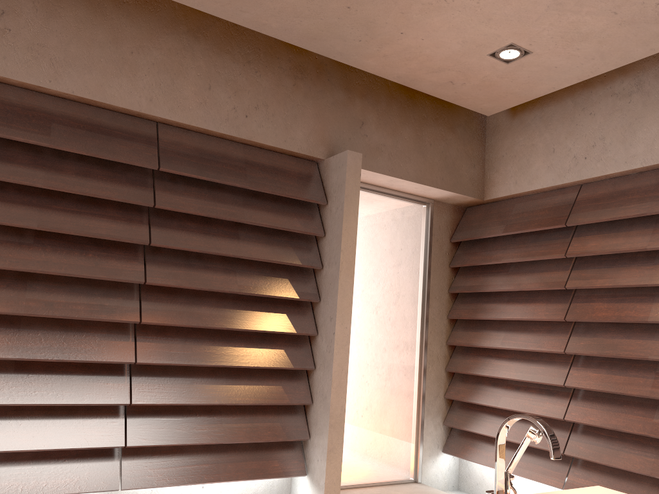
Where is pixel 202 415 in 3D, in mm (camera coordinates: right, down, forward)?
(-644, 853, 2893)

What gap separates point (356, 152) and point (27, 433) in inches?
84.0

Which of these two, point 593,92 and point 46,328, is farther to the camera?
point 593,92

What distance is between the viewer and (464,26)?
2.80m

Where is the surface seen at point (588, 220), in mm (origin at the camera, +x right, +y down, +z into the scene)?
(1501, -151, 3307)

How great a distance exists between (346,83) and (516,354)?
206 centimetres

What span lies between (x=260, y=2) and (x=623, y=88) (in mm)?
2143

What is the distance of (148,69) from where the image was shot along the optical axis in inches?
115

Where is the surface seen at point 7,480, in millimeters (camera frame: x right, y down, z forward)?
(-1351, 981, 2393)

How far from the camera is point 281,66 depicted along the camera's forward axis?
3.34 meters

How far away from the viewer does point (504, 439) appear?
185cm

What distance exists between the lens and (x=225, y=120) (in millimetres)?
3118

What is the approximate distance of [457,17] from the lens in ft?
8.95

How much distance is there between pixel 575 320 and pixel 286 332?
1661mm

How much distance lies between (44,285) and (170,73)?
1.24 m

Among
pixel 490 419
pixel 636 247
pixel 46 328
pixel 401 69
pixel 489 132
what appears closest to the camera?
pixel 46 328

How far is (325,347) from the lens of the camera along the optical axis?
123 inches

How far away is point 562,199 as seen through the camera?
11.8ft

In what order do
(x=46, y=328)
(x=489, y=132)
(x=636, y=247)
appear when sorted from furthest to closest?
(x=489, y=132) → (x=636, y=247) → (x=46, y=328)

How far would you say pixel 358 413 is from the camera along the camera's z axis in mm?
3737

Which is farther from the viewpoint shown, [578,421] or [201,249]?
[578,421]

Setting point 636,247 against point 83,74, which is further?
point 636,247

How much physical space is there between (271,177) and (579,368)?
2080mm
